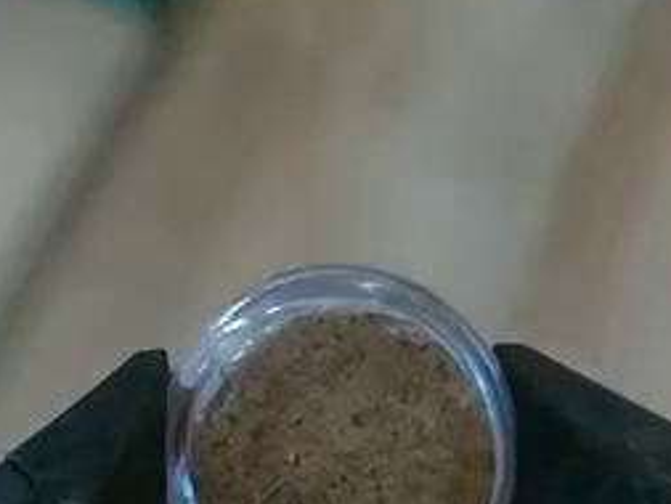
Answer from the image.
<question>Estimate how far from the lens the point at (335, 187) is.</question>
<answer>Around 0.348 metres</answer>
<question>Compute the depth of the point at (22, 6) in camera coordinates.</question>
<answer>Around 0.314 metres</answer>
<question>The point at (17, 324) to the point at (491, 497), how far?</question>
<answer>Around 0.275 metres</answer>
